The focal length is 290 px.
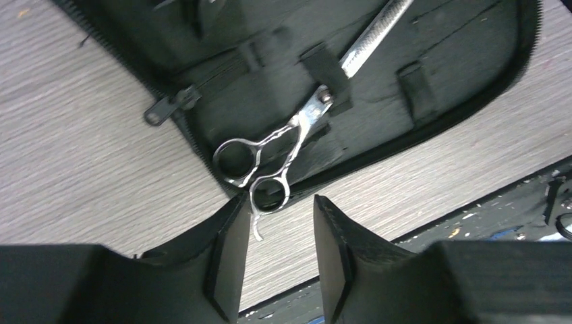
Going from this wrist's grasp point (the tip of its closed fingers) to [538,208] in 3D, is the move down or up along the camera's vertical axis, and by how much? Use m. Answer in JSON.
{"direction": "down", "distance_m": 0.030}

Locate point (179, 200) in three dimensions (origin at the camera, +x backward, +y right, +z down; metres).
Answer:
(-0.188, -0.069, 0.024)

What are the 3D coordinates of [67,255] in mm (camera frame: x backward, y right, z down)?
(-33, -25, 11)

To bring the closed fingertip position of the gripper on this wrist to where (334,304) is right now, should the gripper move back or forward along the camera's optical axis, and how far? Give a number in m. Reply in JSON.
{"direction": "back", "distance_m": 0.067}

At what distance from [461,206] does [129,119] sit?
0.28m

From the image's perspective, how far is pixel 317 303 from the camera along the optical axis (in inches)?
11.43

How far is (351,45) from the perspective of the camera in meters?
0.16

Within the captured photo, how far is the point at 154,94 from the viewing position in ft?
0.49

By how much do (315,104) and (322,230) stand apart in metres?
0.09

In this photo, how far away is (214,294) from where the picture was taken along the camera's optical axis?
72mm

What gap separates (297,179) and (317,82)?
6.4cm

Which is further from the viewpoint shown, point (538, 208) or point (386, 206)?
point (538, 208)

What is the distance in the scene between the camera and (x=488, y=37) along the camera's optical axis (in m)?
0.18

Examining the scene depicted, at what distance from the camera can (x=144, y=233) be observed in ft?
0.64

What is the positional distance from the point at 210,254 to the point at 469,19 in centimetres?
19.4

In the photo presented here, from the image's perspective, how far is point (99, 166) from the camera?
16.3 cm

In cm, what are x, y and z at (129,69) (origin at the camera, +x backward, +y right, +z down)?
(-13.9, -7.5, -4.5)

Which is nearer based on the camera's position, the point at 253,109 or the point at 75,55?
the point at 75,55

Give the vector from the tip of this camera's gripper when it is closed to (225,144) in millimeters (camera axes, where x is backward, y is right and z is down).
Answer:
(-21, -32, -29)

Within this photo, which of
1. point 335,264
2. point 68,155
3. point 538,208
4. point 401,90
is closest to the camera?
point 335,264

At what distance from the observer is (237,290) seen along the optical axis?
0.11m

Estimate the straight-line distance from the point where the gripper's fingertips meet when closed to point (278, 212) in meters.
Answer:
0.07

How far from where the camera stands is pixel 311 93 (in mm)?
173

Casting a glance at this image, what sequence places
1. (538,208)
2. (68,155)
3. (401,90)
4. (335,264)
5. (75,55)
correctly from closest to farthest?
(335,264) < (75,55) < (68,155) < (401,90) < (538,208)

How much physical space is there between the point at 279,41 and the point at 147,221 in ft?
0.46

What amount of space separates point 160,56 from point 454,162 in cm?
22.9

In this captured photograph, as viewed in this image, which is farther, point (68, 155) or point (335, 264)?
point (68, 155)
